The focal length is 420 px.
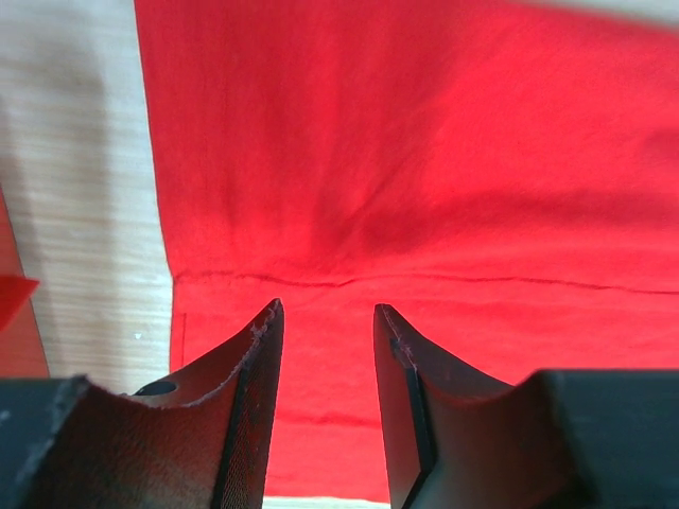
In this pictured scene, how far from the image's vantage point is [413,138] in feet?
0.489

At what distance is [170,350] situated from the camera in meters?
0.218

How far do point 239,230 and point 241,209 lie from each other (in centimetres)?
1.0

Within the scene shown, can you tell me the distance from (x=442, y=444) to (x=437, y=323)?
151 mm

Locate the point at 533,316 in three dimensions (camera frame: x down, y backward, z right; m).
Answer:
(0.030, -0.207, 0.096)

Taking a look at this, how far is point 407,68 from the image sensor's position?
0.134 meters

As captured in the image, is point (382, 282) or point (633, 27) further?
point (382, 282)

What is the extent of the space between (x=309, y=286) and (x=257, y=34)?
4.16 inches

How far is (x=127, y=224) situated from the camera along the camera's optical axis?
6.68 inches

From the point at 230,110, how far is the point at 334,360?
140 millimetres

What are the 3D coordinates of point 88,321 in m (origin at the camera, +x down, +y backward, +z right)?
(0.032, -0.205, -0.125)

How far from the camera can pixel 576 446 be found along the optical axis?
34mm

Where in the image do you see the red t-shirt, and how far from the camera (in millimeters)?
(424,159), 154 millimeters

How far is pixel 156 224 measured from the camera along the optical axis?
0.170m

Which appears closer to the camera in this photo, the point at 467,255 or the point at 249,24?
the point at 249,24

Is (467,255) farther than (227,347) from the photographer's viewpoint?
Yes

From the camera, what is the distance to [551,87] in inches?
5.45

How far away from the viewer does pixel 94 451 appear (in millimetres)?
35
